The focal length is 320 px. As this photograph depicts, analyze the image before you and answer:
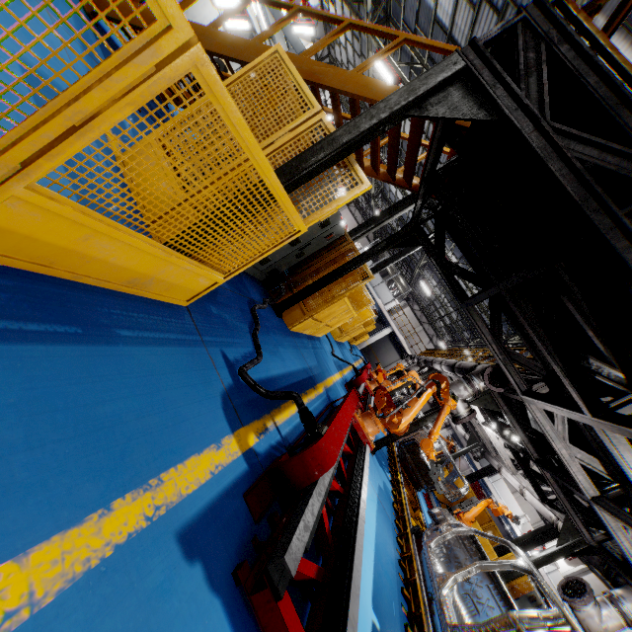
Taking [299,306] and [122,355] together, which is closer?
[122,355]

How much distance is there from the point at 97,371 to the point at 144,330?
0.65 m

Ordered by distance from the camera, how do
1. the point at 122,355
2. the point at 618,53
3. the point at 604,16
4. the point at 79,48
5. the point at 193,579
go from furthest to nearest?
the point at 604,16 > the point at 79,48 > the point at 618,53 > the point at 122,355 > the point at 193,579

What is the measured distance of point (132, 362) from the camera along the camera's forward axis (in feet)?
7.17

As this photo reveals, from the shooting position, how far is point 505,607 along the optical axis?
5312 mm

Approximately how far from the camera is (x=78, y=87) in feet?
3.88

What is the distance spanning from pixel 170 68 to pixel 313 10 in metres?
5.37

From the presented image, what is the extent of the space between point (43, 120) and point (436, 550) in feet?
24.3

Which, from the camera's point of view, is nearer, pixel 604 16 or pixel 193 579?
pixel 193 579

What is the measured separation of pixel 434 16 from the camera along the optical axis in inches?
439

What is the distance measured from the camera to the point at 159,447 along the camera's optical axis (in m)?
2.00

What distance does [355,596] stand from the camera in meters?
2.47

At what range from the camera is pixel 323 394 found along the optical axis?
22.7ft

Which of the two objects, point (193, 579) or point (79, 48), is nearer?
point (193, 579)

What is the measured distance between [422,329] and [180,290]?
134ft

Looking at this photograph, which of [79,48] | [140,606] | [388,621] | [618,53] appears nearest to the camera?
[140,606]

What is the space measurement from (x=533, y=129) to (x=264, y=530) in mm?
3933

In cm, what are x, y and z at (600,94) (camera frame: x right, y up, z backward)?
(229, 178, -254)

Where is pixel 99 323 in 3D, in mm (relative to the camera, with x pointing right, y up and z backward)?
(-1439, -49, -2098)

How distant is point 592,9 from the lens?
3.01 metres

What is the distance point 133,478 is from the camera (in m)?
1.73

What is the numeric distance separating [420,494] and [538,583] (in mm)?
10545

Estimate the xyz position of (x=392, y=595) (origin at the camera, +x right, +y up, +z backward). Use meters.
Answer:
(1.04, -3.81, -4.30)
